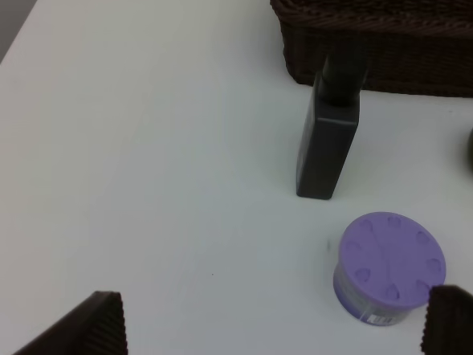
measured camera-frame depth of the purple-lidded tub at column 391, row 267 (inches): 13.6
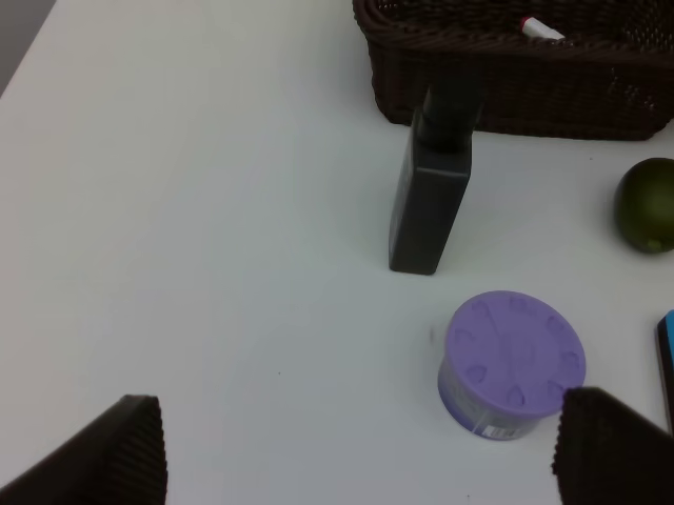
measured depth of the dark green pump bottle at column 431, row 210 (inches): 15.0
